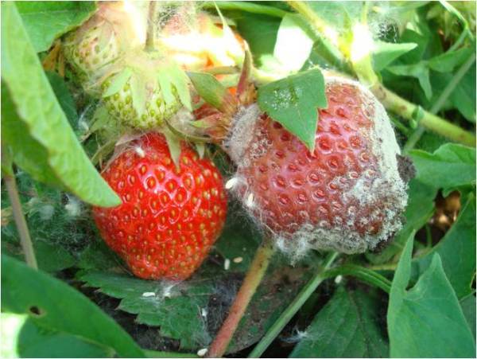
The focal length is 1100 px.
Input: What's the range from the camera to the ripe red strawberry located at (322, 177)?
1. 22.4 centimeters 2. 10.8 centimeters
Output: 1. 22.4 centimeters
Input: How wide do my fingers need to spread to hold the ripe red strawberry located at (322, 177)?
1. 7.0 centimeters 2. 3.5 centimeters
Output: 2. 3.5 centimeters
